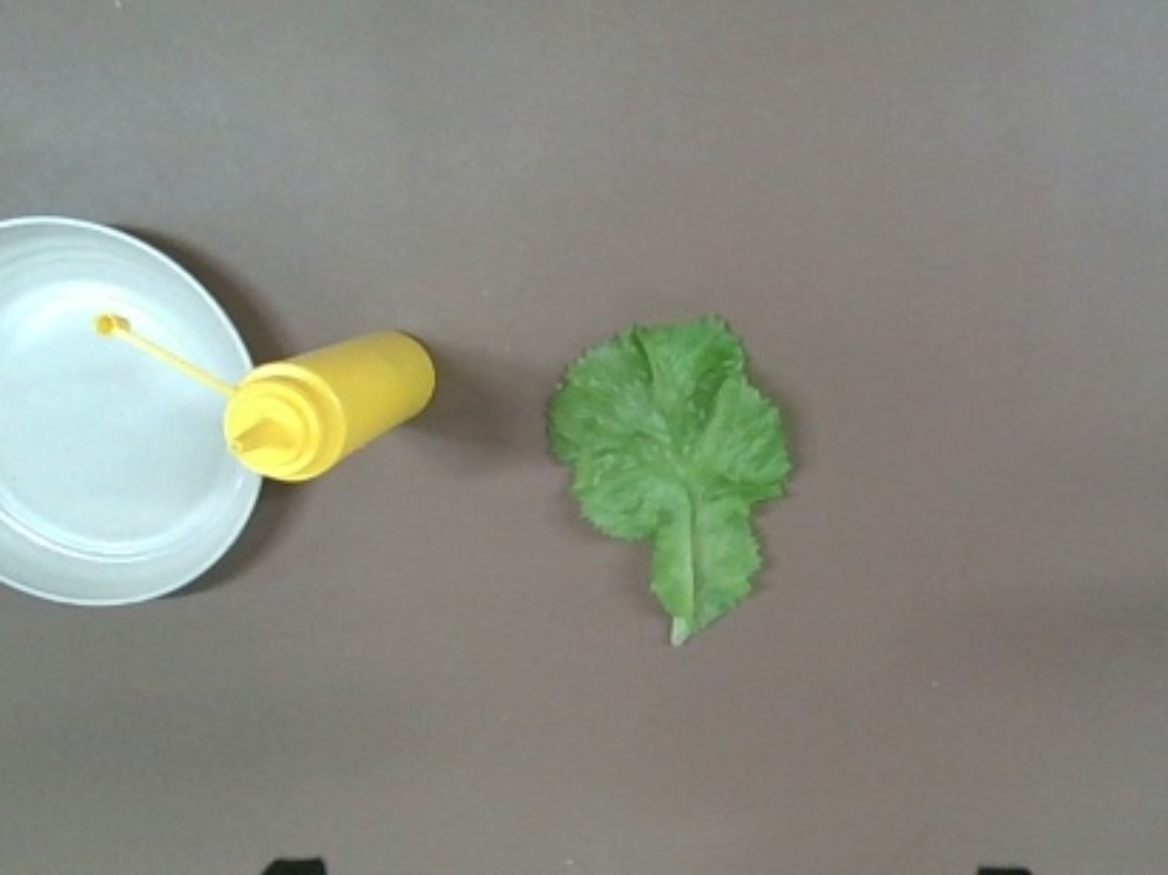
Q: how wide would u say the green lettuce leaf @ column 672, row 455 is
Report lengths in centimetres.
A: 11.2cm.
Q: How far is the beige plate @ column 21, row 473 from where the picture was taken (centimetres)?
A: 57.7cm.
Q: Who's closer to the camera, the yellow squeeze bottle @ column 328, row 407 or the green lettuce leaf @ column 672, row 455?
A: The yellow squeeze bottle.
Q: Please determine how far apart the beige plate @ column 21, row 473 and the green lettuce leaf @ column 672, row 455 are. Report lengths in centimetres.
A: 34.6cm.
